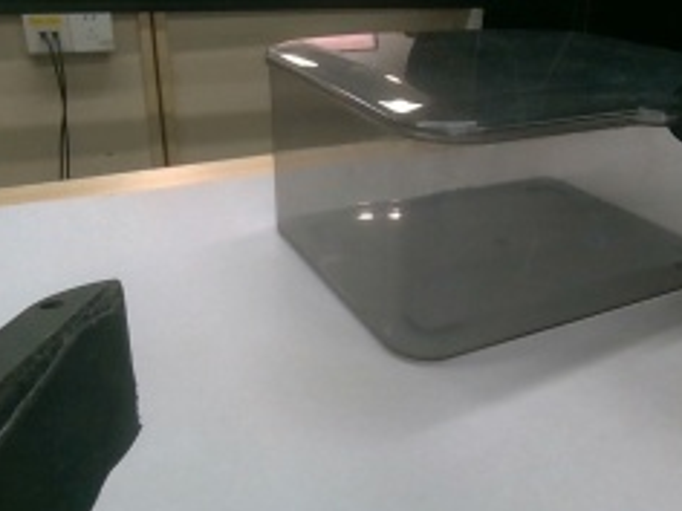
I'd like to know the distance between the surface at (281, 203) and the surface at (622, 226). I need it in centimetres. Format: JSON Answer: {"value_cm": 17.7}
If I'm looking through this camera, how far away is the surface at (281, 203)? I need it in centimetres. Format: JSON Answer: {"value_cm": 35.3}
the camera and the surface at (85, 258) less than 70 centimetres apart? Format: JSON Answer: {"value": true}
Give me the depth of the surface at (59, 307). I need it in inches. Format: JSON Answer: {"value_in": 3.2}
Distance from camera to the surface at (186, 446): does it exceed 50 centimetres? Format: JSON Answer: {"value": false}
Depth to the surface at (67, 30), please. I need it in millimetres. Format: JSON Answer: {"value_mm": 1297}
